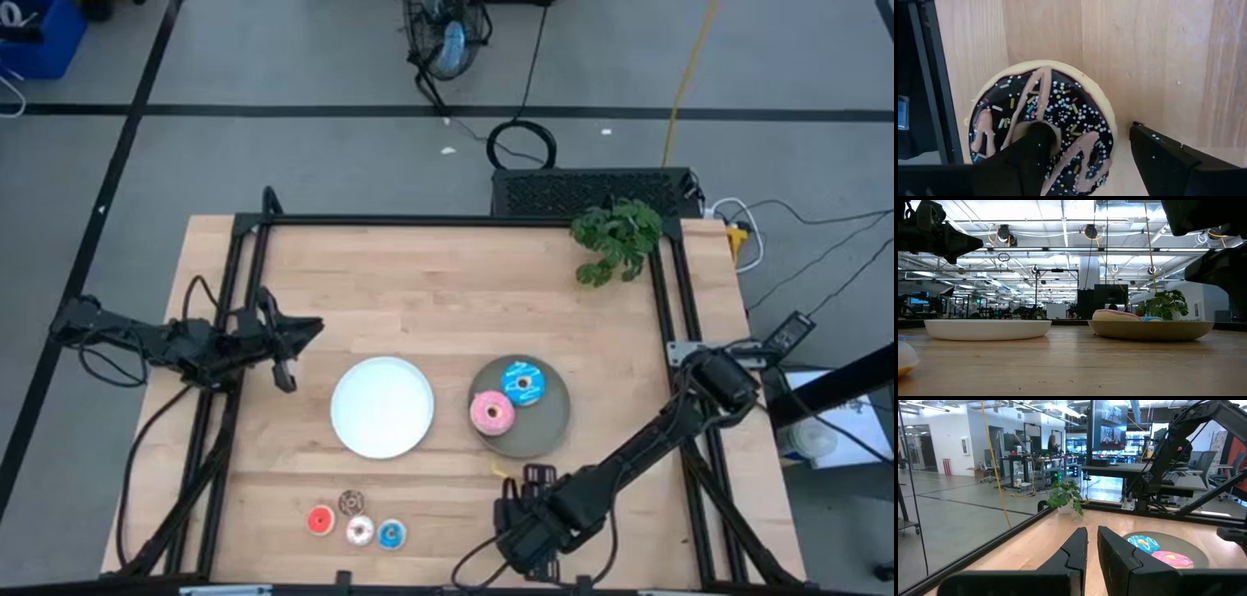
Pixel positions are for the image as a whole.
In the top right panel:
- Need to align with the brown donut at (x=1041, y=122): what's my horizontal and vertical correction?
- left: 2.6 cm / up: 1.6 cm
